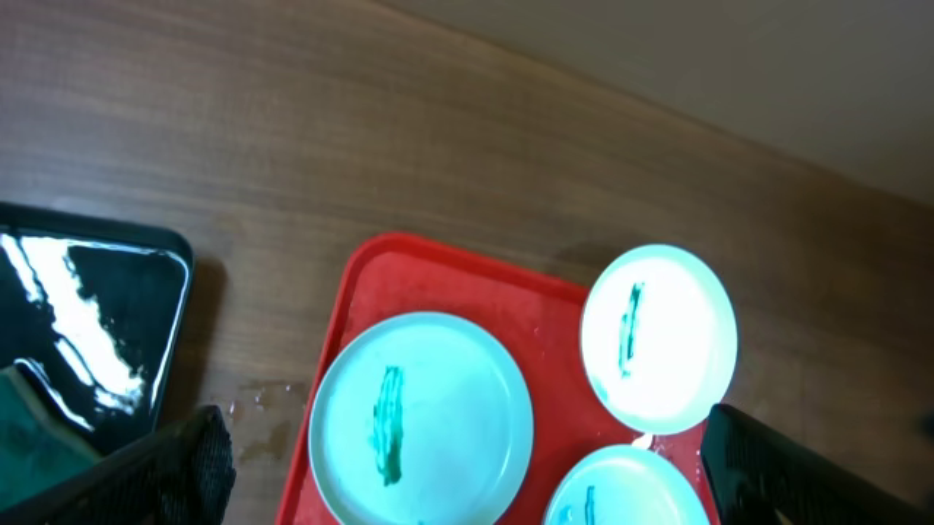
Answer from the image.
Measured sideways from the fingers, the position of the wet black tray at [95, 271] is 10.7 in left.
Along the gripper's pointing direction, the wet black tray at [95, 271] lies ahead of the fingertips by 9.1 in.
